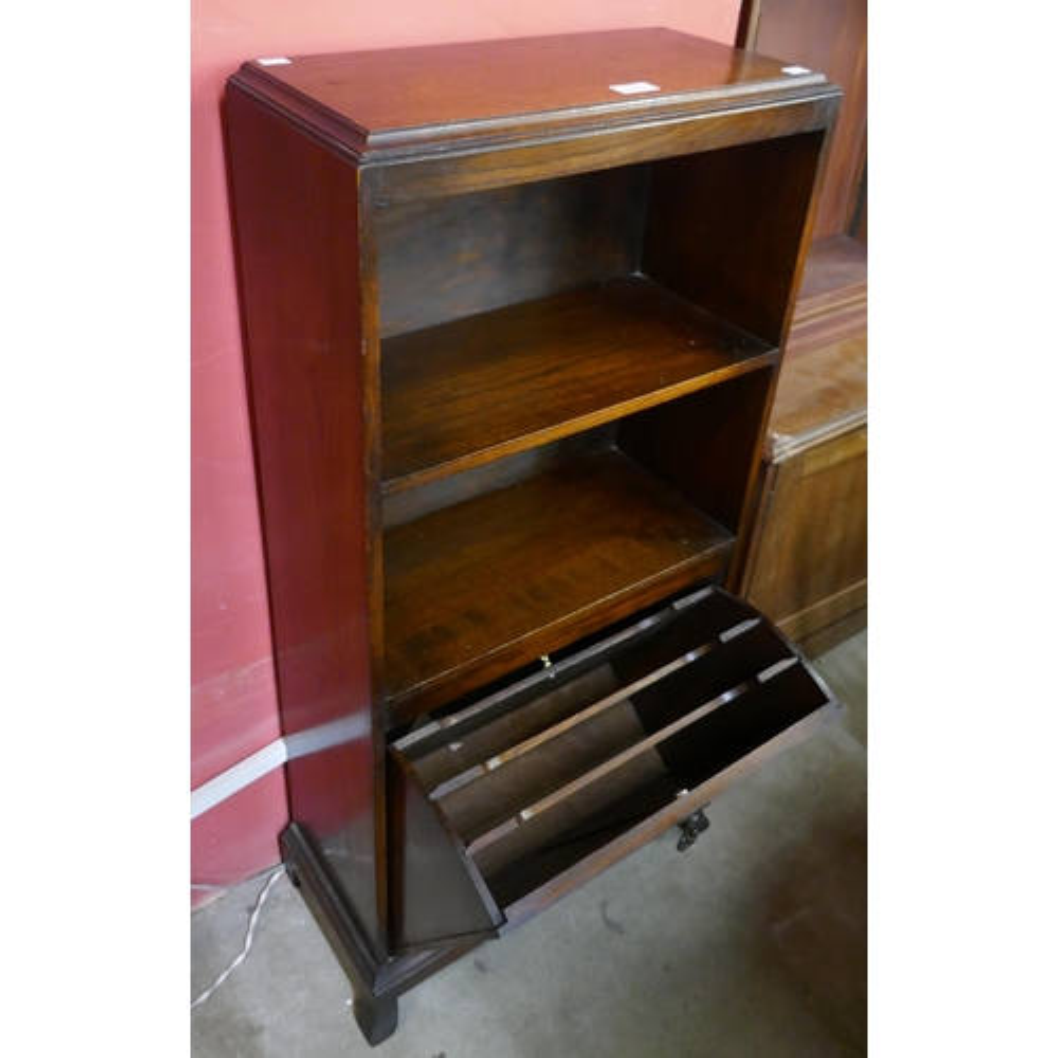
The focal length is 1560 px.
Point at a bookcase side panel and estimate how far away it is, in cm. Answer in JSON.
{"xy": [316, 485], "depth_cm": 151.4}
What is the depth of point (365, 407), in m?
1.366
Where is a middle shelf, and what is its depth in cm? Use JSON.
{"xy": [544, 373], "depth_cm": 159.5}
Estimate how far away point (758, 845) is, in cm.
216.1
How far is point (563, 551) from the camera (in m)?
1.774
